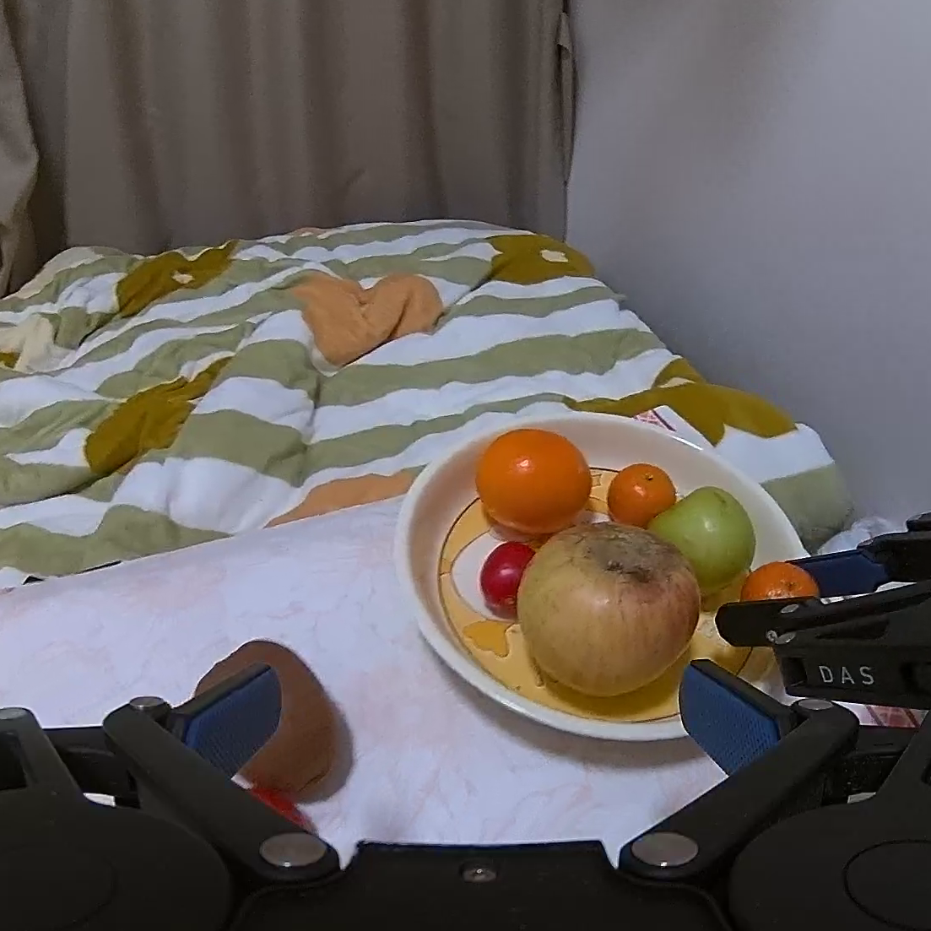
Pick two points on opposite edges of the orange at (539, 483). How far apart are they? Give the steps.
Real span ≈ 5.7 cm
Opposite edges: (478, 463), (587, 499)
Span in pixels = √((587 - 478)² + (499 - 463)²) = 115 px
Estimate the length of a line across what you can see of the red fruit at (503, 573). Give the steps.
Real span ≈ 3.3 cm
Opposite edges: (492, 611), (514, 541)
Span in pixels = √((514 - 492)² + (611 - 541)²) = 73 px
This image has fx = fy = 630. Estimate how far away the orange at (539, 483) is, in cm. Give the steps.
Distance = focal length × real span / span in pixels = 630 × 5.7 / 115 = 31.2 cm
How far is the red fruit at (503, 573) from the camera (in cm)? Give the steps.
Distance = focal length × real span / span in pixels = 630 × 3.3 / 73 = 28.5 cm
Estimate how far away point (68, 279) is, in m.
0.919
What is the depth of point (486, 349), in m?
0.813
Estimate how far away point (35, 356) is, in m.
0.785
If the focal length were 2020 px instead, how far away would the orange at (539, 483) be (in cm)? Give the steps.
Distance = focal length × real span / span in pixels = 2020 × 5.7 / 115 = 100.1 cm
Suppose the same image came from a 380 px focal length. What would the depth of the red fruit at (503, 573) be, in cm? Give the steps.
Distance = focal length × real span / span in pixels = 380 × 3.3 / 73 = 17.2 cm
